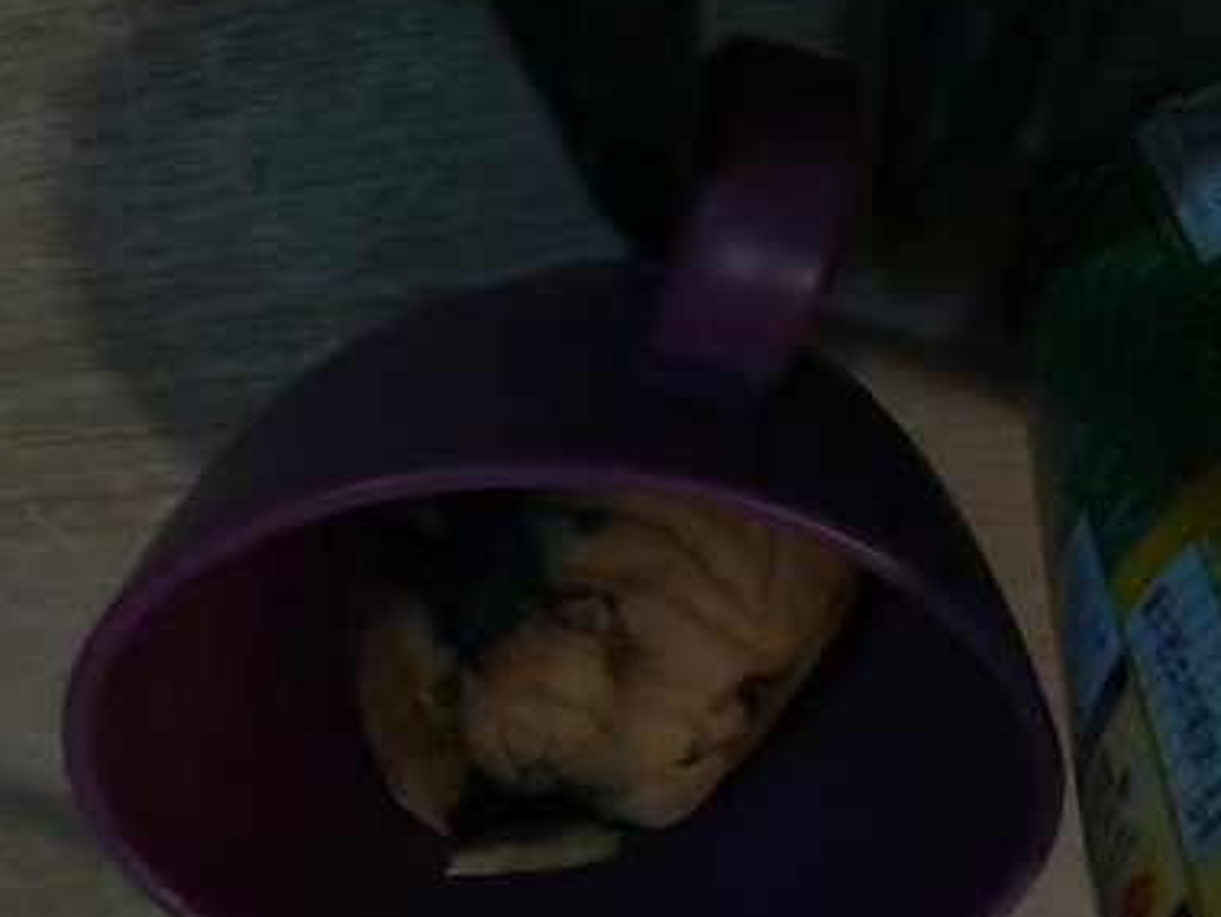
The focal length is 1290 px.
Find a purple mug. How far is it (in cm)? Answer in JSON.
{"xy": [883, 824], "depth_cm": 15.3}
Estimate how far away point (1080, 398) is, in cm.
12.3
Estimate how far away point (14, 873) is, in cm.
26.8
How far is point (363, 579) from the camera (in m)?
0.156
